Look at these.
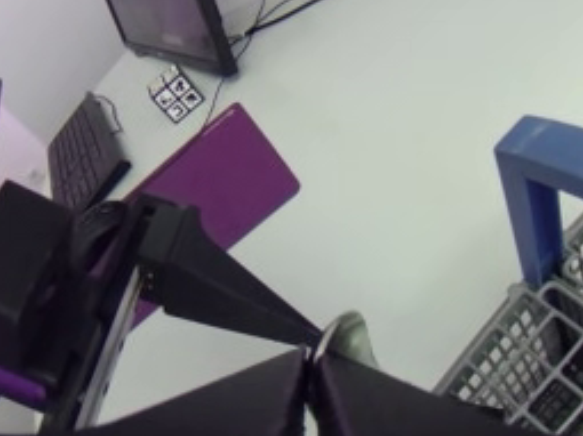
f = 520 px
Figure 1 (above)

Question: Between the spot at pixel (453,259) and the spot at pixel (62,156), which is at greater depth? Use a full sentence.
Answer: Of the spot at pixel (453,259) and the spot at pixel (62,156), the one farther from the camera is the spot at pixel (62,156).

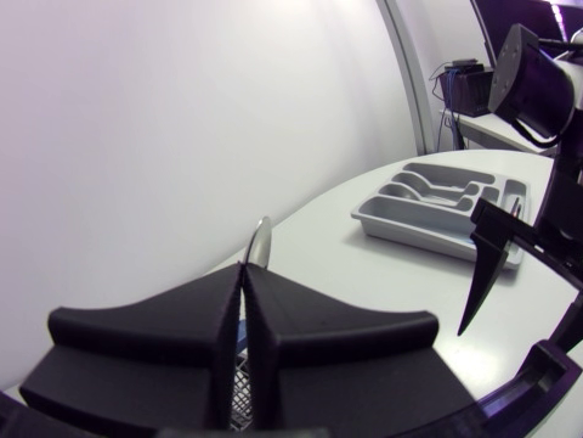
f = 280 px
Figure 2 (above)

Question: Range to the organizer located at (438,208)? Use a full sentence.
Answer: The organizer located at (438,208) appears at a camera distance of 482 mm.

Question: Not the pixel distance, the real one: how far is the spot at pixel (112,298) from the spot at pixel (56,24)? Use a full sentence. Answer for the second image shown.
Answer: The vector from the spot at pixel (112,298) to the spot at pixel (56,24) has a length of 613 mm.

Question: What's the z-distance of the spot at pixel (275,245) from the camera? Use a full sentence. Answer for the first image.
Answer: Measured from the camera, the spot at pixel (275,245) is 485 mm away.

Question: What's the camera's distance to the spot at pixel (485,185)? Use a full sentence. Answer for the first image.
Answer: The photo places the spot at pixel (485,185) at a depth of 392 mm.

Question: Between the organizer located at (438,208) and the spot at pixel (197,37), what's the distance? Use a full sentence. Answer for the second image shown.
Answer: Measured in 3D, the distance from the organizer located at (438,208) to the spot at pixel (197,37) is 640 mm.

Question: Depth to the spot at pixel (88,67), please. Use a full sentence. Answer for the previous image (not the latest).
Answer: Measured from the camera, the spot at pixel (88,67) is 2188 mm away.

